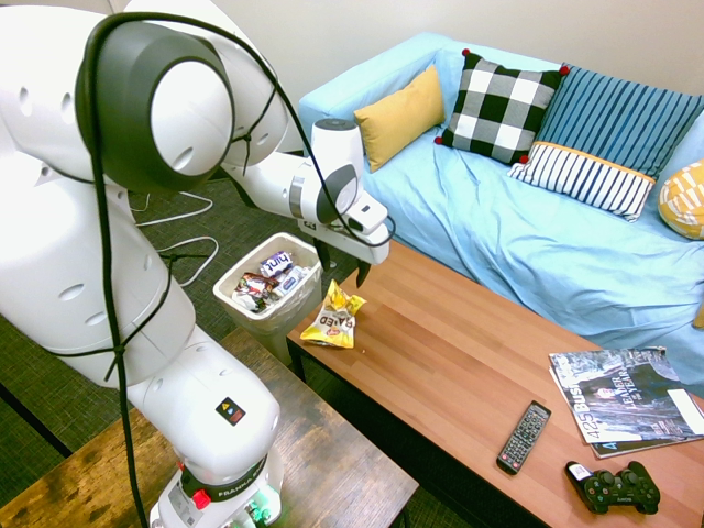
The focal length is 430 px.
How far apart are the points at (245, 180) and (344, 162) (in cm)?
15.9
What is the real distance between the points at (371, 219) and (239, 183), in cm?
23.7
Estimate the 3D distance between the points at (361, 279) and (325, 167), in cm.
30.3
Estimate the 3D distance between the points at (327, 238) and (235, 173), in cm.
28.3
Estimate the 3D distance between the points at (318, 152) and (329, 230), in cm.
20.4
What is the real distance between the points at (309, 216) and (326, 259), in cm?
26.5
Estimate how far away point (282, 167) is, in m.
0.67
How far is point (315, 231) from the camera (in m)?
0.87
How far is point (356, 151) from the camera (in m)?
0.71
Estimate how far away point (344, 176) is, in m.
0.67
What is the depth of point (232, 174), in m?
0.62
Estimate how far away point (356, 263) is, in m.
0.86
